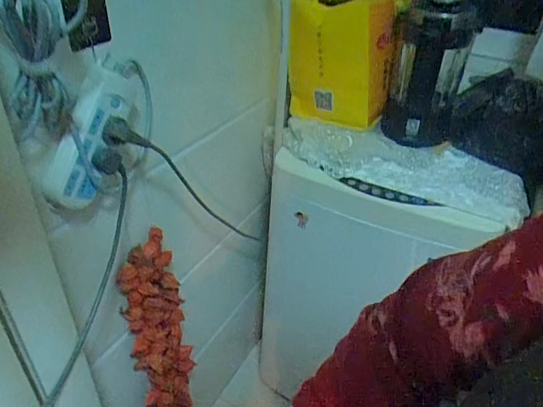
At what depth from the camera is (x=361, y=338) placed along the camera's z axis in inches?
14.28

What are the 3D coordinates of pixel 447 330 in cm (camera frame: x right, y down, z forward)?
(11.4, 8.2, 28.6)

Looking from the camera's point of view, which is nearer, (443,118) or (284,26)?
(284,26)

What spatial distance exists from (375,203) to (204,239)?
0.430 m

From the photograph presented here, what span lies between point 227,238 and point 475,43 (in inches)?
28.37

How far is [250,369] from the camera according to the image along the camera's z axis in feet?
4.684

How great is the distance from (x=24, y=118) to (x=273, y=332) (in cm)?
83.2

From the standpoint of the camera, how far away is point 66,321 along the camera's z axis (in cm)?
59.0

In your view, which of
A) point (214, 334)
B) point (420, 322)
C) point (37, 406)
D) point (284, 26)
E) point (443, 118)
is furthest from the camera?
point (214, 334)

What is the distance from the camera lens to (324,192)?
893mm

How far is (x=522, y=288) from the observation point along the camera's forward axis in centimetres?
24.2

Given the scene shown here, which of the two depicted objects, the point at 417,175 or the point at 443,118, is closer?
the point at 417,175

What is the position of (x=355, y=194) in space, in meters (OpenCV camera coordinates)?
(0.167, -0.017, 0.872)

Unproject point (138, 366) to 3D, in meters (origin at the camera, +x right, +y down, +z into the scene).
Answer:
(-0.275, 0.338, 0.909)

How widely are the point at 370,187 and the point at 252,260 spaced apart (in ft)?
1.528

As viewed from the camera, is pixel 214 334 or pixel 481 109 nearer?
pixel 481 109

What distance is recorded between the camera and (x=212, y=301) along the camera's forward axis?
4.155ft

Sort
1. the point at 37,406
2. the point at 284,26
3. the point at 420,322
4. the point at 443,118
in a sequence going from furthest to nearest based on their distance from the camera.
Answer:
the point at 443,118, the point at 284,26, the point at 37,406, the point at 420,322

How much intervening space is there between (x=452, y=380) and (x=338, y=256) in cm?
70.4

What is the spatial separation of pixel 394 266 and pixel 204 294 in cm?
55.7

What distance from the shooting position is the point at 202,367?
4.504ft

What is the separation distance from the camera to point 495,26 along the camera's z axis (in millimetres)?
1036

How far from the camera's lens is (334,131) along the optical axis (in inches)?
40.23
